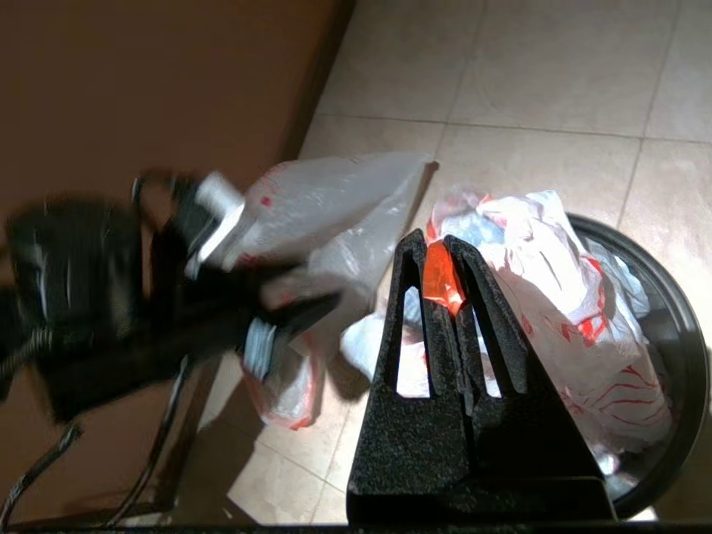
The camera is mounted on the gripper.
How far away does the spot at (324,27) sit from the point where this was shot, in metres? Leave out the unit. 0.975
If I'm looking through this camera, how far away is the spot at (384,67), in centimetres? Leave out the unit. 92.3
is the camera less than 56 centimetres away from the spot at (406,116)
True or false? false
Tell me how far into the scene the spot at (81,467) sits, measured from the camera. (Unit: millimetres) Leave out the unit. 794
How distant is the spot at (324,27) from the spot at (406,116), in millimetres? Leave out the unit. 289
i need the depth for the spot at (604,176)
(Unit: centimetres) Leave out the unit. 62.5
